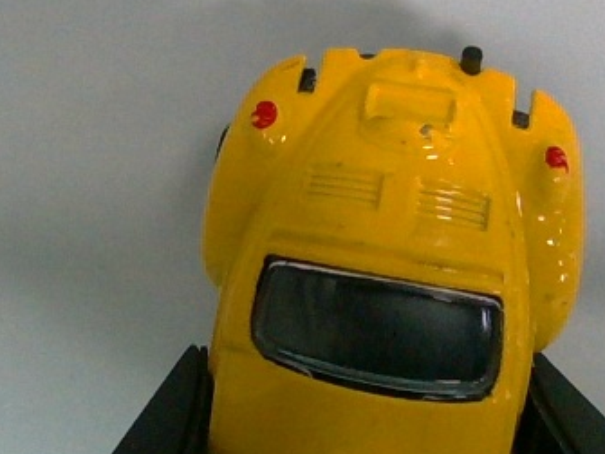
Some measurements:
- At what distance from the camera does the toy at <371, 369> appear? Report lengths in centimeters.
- Approximately 7.5 cm.
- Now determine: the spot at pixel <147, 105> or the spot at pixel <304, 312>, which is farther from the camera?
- The spot at pixel <147, 105>.
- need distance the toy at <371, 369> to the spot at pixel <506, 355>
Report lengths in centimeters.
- Approximately 1.4 cm.
